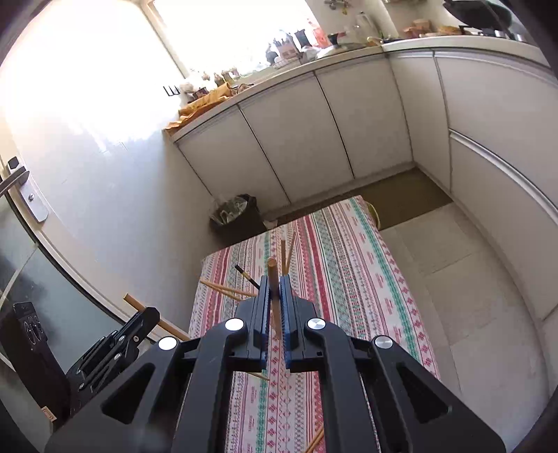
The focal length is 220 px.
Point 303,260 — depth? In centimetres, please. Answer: 59.0 cm
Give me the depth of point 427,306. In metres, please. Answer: 0.579 m
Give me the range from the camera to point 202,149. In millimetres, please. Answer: 1041 mm
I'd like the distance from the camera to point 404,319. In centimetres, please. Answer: 34.3 cm
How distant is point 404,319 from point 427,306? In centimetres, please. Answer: 37.4 cm
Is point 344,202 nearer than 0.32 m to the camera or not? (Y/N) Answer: N
